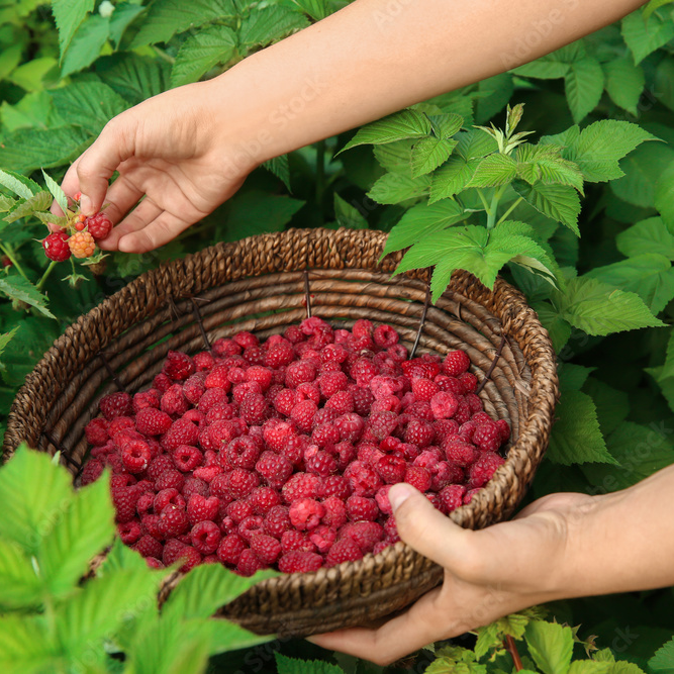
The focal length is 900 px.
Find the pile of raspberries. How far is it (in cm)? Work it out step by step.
Location: (290, 448)
Endpoints: (84, 481), (502, 420)
Size in the image = sqrt((502 - 84)^2 + (481 - 420)^2) = 422 px
Actual size: about 26.2 cm
Depth = focal length * actual size / size in the image = 900 * 26.2 / 422 = 55.9 cm
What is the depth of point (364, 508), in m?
0.507
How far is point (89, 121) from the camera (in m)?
0.632
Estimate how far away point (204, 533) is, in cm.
52.1
